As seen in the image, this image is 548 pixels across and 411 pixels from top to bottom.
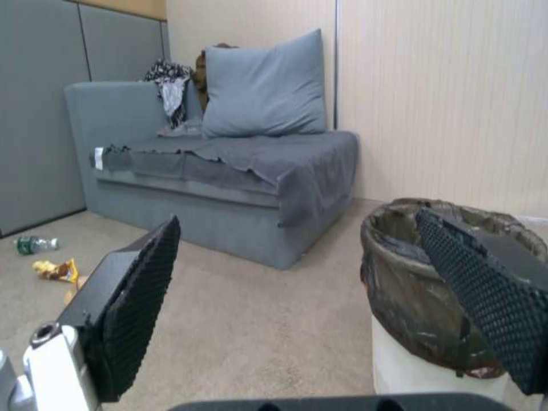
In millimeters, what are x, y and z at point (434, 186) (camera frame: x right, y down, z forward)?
(772, -80, 1332)

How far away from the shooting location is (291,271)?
0.920m

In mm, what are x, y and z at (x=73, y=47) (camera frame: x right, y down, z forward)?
(-1085, -658, 1491)

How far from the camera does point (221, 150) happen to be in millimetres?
1013

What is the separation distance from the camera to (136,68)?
180.5 cm

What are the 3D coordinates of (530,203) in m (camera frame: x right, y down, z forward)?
(1.076, -0.018, 1.156)

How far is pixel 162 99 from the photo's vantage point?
5.855ft

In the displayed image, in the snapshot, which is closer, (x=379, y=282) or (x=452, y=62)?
(x=379, y=282)

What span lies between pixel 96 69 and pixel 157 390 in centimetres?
159.9

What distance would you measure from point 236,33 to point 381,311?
5.185ft

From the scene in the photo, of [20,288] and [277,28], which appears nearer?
[20,288]

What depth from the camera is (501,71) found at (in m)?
1.106

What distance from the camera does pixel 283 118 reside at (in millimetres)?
1356

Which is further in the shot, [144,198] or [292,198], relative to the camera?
[144,198]

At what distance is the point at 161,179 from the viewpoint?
1114 millimetres

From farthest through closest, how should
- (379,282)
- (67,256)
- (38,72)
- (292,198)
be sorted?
(38,72), (67,256), (292,198), (379,282)

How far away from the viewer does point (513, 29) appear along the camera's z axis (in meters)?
1.059

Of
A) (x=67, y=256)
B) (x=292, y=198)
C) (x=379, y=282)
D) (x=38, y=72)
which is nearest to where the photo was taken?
(x=379, y=282)

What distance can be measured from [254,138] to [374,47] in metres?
0.659

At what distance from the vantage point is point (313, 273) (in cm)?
89.9

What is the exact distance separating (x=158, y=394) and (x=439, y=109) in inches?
53.01

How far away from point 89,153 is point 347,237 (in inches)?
53.26

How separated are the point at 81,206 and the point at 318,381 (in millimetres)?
1597
